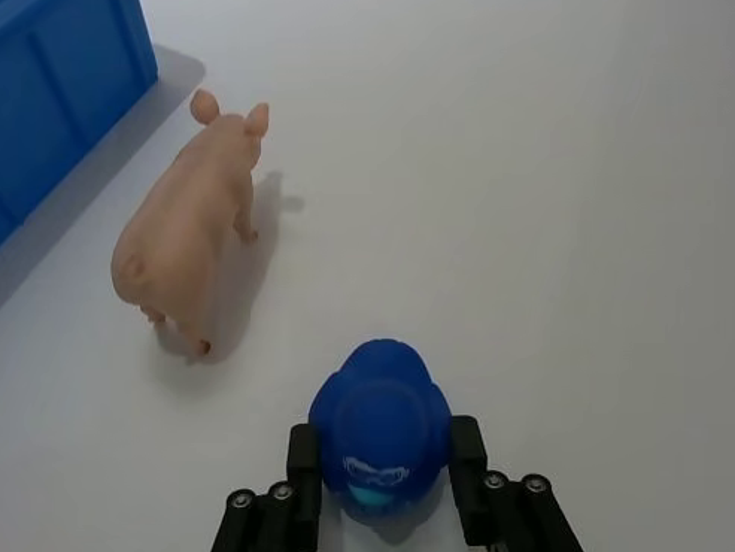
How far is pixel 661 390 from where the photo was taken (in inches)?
7.75

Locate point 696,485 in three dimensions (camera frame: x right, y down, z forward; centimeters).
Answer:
(10.1, 6.5, 17.7)

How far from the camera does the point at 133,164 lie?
260 millimetres

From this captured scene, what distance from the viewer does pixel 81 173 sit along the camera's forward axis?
0.255 m

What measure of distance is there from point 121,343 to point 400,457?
0.111m

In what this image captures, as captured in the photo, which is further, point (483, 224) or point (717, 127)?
point (717, 127)

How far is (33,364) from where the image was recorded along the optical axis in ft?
0.656

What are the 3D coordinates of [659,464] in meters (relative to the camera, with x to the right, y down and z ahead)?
(0.092, 0.059, 0.181)

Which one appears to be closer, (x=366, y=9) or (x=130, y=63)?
(x=130, y=63)

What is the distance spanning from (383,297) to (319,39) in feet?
0.564

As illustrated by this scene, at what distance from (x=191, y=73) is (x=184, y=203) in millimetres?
146

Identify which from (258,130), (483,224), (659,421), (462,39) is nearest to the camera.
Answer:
(659,421)

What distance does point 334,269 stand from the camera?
0.228 metres

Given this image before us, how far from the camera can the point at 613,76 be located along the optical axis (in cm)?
30.4

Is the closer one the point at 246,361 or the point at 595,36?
the point at 246,361

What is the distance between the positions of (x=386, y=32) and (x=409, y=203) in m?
0.129

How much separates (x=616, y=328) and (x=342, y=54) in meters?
0.199

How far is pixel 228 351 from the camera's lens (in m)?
0.205

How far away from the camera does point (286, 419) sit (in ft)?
0.622

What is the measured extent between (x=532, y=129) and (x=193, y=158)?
16.2 centimetres

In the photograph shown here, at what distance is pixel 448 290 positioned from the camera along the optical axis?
22.3 cm

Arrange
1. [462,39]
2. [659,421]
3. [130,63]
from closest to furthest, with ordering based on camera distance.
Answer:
1. [659,421]
2. [130,63]
3. [462,39]

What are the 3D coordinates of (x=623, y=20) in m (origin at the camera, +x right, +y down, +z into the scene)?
(0.145, -0.145, 0.335)
